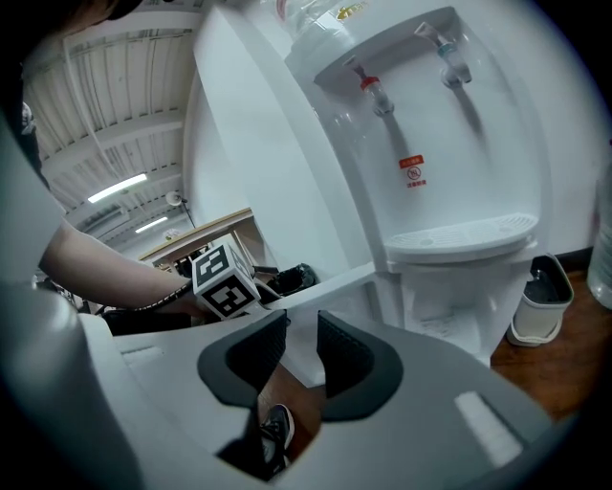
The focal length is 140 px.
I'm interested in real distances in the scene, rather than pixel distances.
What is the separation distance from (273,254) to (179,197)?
115.0cm

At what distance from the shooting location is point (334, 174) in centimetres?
41.8

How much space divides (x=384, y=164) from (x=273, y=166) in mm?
473

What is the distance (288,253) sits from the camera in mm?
744

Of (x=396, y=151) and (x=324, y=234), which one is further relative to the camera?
(x=324, y=234)

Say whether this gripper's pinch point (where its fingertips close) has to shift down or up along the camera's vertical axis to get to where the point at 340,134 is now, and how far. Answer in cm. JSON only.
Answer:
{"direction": "up", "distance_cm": 20.8}

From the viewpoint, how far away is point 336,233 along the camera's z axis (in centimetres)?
48.9

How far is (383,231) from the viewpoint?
0.209 metres

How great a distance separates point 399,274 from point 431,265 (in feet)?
0.184

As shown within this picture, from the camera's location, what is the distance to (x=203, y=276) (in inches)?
6.28

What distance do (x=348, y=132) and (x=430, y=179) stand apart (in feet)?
0.436

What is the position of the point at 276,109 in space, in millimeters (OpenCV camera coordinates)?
(-102, -468, 397)

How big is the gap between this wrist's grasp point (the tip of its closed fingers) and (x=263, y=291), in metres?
0.202

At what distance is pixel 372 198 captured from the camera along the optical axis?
0.199 metres

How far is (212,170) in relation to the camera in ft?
4.866

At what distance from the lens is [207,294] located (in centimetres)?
15.0

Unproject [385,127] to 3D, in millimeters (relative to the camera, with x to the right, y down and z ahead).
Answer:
(112, -161, 155)

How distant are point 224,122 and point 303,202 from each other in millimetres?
707

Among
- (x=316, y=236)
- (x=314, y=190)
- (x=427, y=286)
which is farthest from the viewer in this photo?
(x=316, y=236)

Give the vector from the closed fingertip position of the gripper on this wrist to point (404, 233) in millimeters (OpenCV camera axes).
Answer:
(164, -68, 96)

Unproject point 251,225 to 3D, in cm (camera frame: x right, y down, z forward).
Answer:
(-54.8, -17.5, 141.5)

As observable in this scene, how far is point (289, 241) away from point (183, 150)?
326.5 cm

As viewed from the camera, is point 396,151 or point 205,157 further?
point 205,157

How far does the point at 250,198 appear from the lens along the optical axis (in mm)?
763

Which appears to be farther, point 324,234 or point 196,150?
point 196,150

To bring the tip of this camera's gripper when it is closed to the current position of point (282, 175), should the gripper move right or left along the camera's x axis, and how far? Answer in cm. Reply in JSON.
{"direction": "left", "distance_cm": 8.4}

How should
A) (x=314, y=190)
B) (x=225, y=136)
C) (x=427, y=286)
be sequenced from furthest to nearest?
(x=225, y=136) > (x=314, y=190) > (x=427, y=286)
